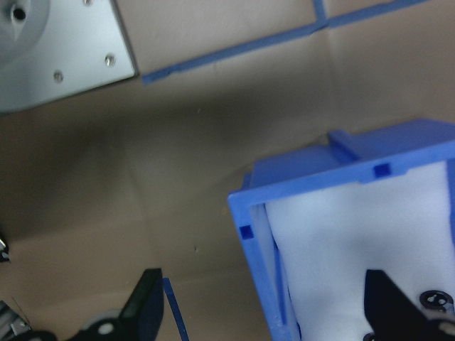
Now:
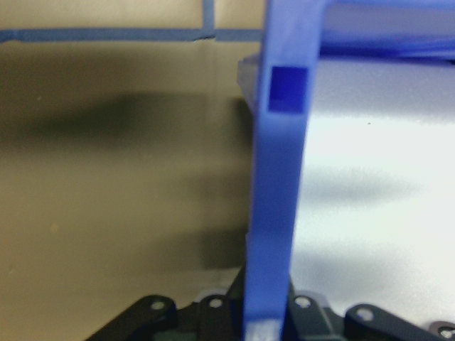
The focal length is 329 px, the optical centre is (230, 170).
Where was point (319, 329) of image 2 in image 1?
on the gripper
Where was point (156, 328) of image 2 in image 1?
on the gripper
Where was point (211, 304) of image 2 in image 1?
on the gripper
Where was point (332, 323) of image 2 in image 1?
on the gripper
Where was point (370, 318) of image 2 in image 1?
on the gripper
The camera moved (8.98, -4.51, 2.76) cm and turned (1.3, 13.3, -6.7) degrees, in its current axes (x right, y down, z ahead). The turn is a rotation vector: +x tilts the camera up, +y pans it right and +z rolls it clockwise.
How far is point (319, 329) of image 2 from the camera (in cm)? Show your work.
Same point in image 1: it moves with the camera, so can't triangulate
Depth ≈ 9.8 cm
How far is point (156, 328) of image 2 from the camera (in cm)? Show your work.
Same point in image 1: it moves with the camera, so can't triangulate
Depth ≈ 10.2 cm
